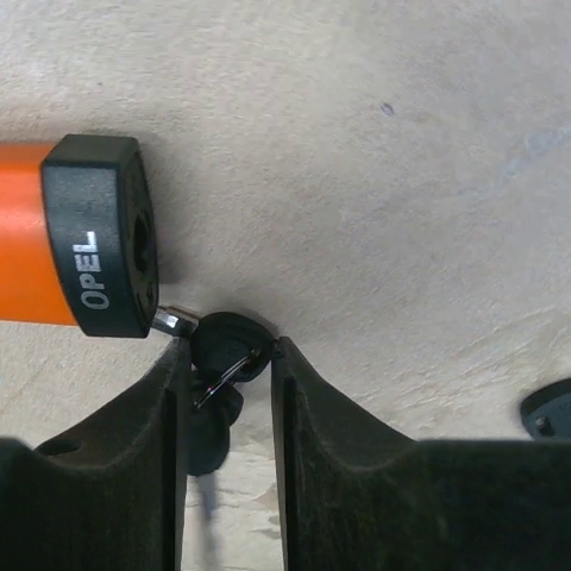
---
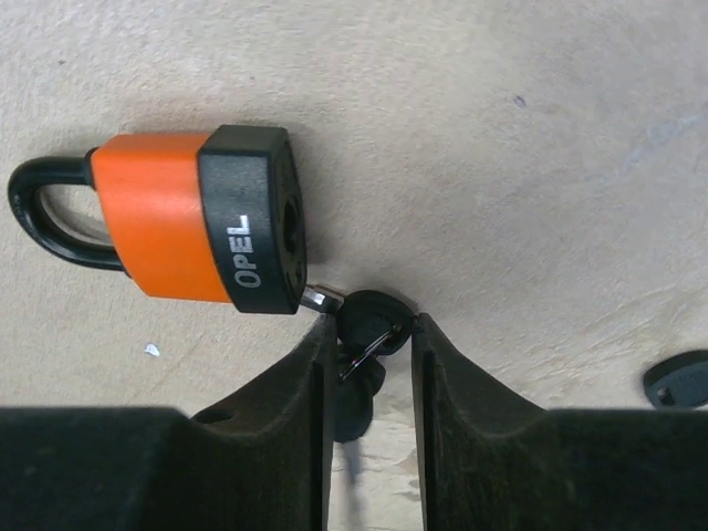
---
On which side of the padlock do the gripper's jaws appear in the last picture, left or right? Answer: Right
